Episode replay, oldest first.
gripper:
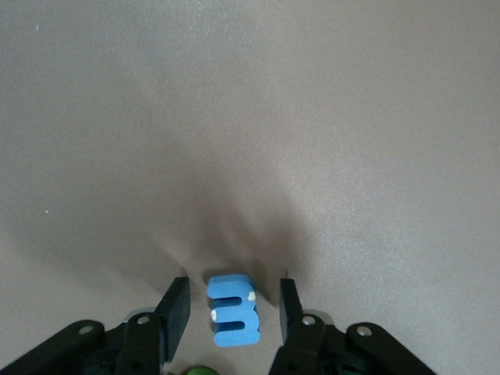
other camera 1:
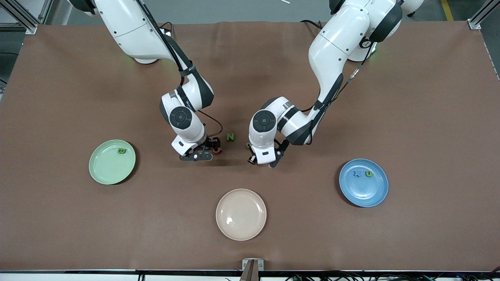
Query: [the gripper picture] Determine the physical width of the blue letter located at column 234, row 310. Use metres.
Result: 0.023
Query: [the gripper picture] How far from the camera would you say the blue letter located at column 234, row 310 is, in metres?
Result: 0.148
